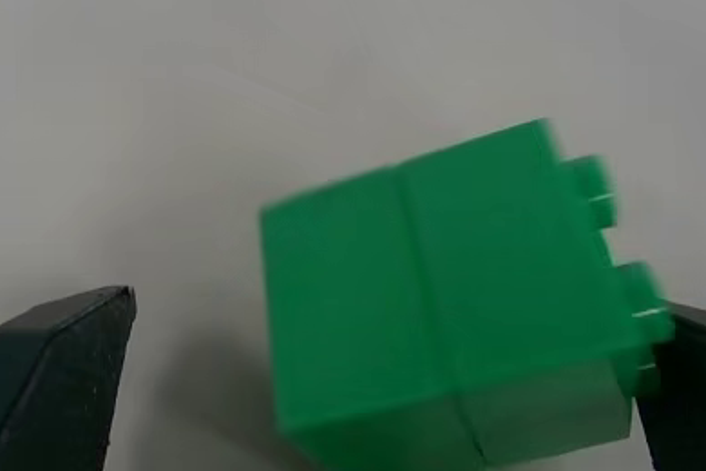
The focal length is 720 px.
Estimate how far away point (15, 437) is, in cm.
6.4
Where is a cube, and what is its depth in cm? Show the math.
Location: (457, 299)
Edges: (272, 356), (644, 263)
Span in pixels = sqrt((644 - 272)^2 + (356 - 263)^2) = 383 px
Actual span: about 4.4 cm
Distance from the camera = focal length * actual span / span in pixels = 720 * 4.4 / 383 = 8.3 cm
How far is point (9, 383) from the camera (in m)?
0.067
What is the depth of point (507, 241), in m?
0.083
